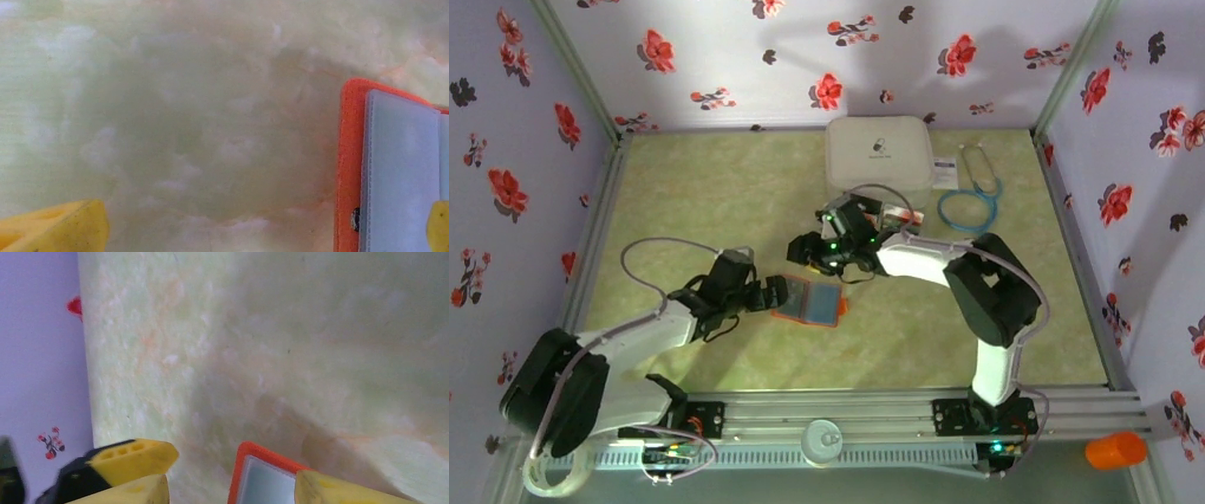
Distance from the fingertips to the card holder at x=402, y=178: 60 mm.
